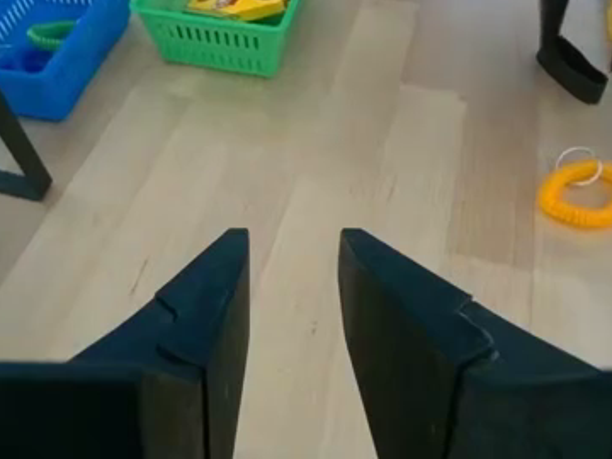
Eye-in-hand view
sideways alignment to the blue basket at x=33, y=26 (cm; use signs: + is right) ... -17.1
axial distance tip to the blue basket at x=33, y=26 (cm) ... 33.3
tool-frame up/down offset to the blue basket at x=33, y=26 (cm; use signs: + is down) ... -0.7
